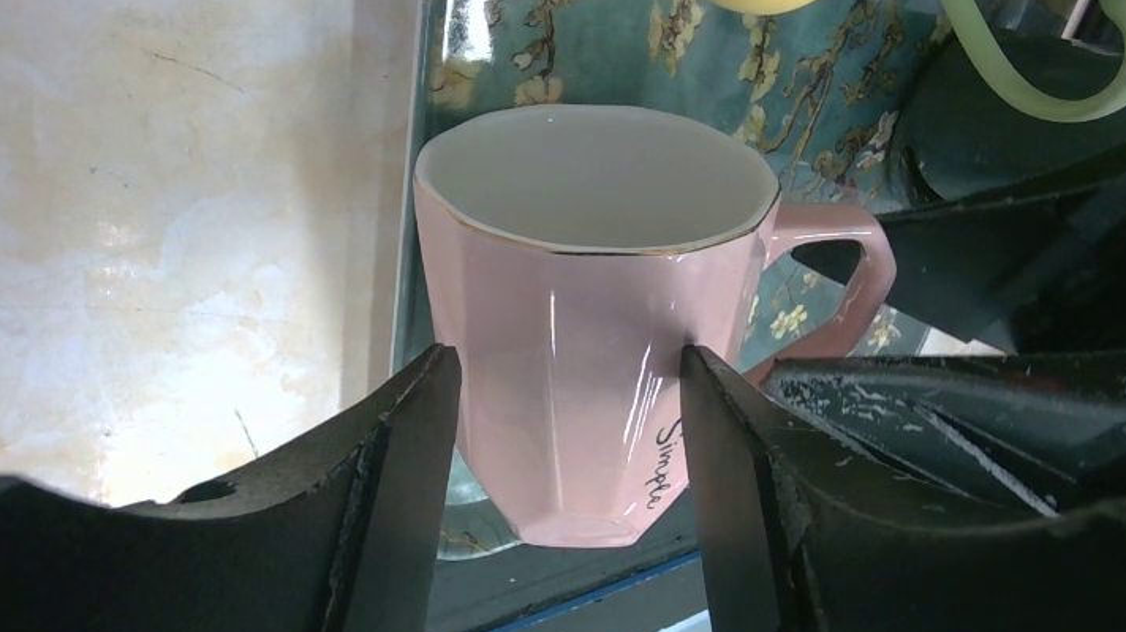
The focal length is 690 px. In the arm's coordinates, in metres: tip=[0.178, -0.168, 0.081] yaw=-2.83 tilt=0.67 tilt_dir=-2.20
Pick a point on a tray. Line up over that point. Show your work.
Tray: pixel (582, 7)
Going straight down, the gripper lands at: (566, 363)
Gap right in the picture ≈ 0.046 m
Gap up in the picture ≈ 0.064 m
Picture right, in the arm's axes = (cos(yaw), sin(yaw)) = (cos(-2.83), sin(-2.83)) = (-0.952, -0.307)
Picture up, in the arm's axes = (-sin(yaw), cos(yaw)) = (0.307, -0.952)
Move = gap right × picture right + gap up × picture up = 0.046 × (-0.952, -0.307) + 0.064 × (0.307, -0.952) = (-0.024, -0.075) m
New position = tip + move = (0.178, -0.168) + (-0.024, -0.075) = (0.154, -0.243) m
Distance to move = √((-0.024)² + (-0.075)²) = 0.079 m
Already lined up (within 0.02 m)? 0.079 ≥ 0.02, so no
